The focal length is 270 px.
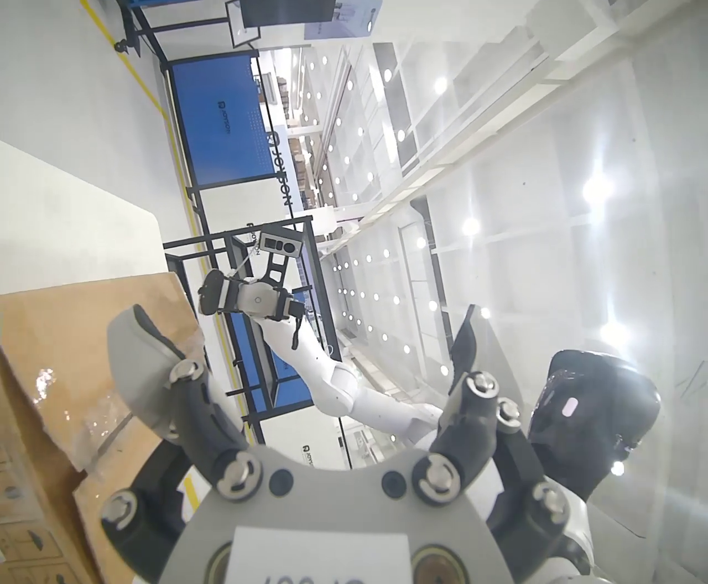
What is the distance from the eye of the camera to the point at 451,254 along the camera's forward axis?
477.6 cm

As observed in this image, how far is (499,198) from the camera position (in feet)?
12.974

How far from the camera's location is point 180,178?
2750 mm

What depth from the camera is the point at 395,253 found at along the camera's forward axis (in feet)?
19.212

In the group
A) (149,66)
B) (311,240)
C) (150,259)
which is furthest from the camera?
(149,66)

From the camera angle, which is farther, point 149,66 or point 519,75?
point 519,75

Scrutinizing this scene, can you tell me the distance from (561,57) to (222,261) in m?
4.530

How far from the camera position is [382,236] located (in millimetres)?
6044

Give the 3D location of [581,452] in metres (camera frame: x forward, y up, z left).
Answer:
(0.429, -0.273, -0.424)

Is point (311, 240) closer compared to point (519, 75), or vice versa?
point (311, 240)

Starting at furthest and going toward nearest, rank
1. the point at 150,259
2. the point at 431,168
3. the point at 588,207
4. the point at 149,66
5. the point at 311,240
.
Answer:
the point at 431,168
the point at 588,207
the point at 149,66
the point at 311,240
the point at 150,259

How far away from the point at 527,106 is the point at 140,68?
14.851ft

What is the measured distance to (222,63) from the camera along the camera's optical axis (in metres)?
2.807

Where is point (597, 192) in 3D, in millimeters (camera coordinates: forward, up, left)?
(3055, 1285, -3203)

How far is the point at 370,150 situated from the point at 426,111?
4.077 feet

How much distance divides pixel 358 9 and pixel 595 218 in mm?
3628

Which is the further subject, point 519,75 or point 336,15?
point 519,75

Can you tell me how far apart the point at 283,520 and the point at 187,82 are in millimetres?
3995

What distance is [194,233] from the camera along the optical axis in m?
2.862

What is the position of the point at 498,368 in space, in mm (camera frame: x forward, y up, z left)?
(88, -24, -54)

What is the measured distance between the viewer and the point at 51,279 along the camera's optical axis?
13.75 inches

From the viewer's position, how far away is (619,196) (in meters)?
2.900

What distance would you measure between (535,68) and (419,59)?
167.1 cm
